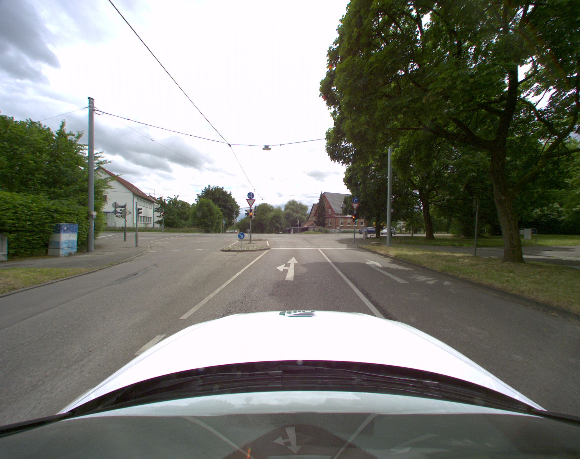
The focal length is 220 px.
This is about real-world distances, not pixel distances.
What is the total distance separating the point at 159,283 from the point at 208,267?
2.43 meters

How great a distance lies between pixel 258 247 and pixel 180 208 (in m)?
41.6

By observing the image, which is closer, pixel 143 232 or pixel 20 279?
pixel 20 279

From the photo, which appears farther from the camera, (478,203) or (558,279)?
(478,203)

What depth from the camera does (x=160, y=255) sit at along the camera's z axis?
39.8 ft

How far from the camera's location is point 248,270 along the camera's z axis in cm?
757

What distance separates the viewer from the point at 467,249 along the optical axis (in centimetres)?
1423

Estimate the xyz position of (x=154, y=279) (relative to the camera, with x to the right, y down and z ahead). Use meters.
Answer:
(-4.13, 1.50, 6.41)

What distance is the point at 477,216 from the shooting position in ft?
33.5

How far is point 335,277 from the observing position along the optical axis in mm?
6624

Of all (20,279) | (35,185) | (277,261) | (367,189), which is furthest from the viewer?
(367,189)

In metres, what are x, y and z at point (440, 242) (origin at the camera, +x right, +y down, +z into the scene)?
(12.70, 1.26, 18.89)

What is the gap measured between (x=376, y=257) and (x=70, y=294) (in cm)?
1178

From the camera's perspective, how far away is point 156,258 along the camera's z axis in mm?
10843

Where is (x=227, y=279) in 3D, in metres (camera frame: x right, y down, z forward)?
(-1.91, 1.46, 6.23)

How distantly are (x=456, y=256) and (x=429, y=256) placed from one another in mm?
1120

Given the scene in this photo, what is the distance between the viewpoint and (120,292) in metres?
5.18

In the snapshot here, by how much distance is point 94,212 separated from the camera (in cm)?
1329

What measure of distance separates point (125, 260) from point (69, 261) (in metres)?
1.96

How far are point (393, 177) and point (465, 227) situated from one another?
50.1 ft

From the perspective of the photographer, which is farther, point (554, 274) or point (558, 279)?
point (554, 274)

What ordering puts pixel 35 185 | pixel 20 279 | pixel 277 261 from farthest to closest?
pixel 35 185 → pixel 277 261 → pixel 20 279

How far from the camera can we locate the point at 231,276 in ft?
22.1
